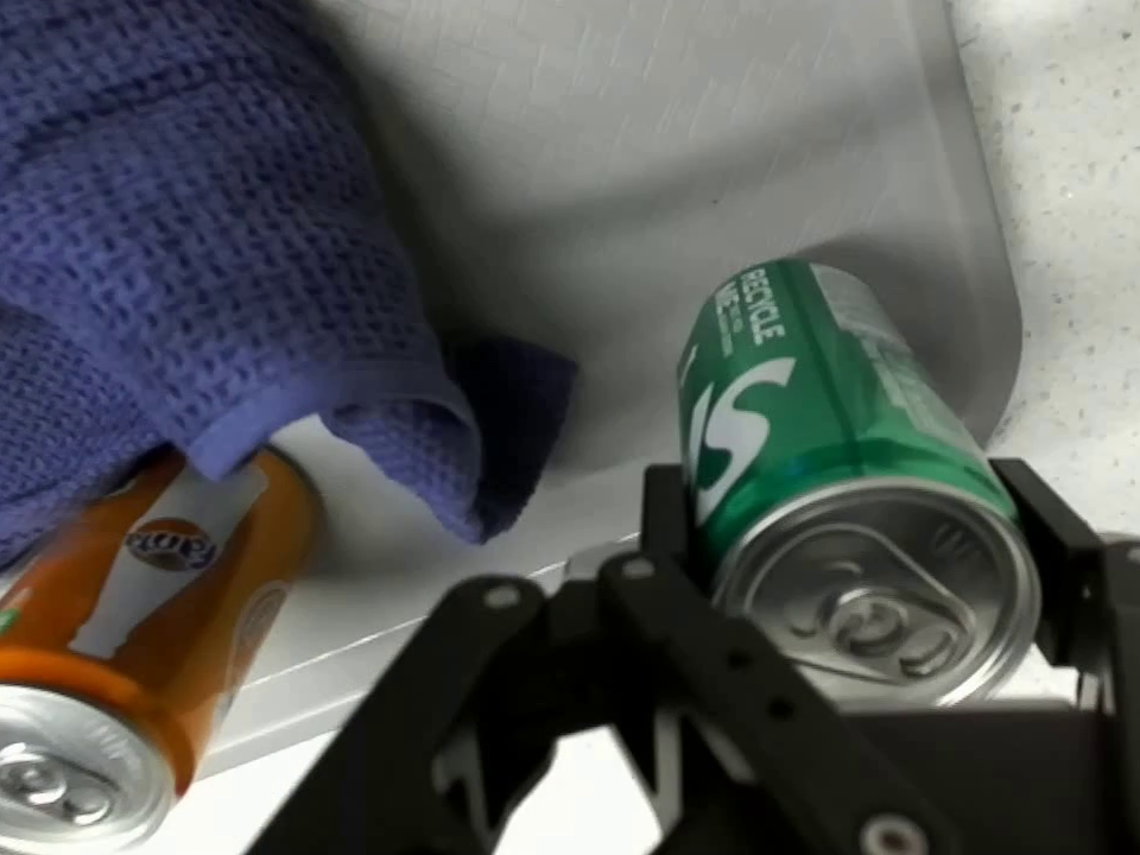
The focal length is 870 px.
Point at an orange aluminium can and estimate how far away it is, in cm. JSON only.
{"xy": [70, 704], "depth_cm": 17.4}
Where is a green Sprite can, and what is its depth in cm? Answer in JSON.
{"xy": [856, 518], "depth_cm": 13.4}
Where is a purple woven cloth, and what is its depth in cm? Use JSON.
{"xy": [165, 301], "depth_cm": 14.7}
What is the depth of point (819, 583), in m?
0.139
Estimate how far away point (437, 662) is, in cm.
10.2
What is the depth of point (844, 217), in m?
0.243
